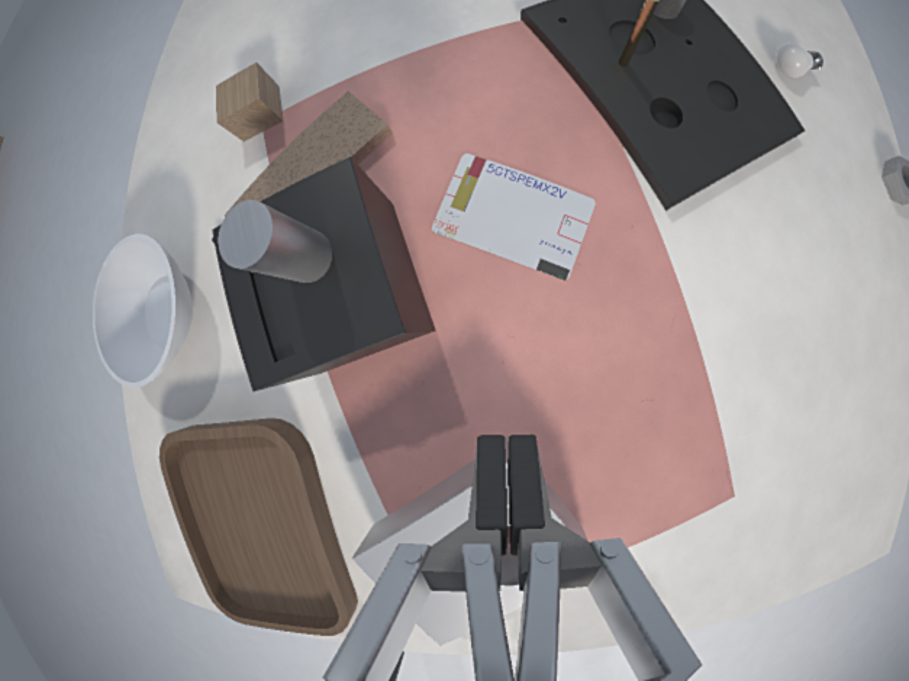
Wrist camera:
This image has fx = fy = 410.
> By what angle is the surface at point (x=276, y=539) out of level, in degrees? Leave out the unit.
0
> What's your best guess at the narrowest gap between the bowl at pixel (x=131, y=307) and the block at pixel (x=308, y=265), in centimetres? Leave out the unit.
6.5
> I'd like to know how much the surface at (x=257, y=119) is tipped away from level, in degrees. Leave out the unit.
90
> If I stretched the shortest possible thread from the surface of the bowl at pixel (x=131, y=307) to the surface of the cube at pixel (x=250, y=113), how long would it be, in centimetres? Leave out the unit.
8.7
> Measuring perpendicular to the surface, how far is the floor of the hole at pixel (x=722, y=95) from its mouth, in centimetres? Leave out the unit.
0.3
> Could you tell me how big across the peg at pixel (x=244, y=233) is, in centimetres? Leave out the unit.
2.3
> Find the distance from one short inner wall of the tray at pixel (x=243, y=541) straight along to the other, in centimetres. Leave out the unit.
15.1
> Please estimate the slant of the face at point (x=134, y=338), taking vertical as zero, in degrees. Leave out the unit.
35
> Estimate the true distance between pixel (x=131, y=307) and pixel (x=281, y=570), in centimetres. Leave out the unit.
23.2
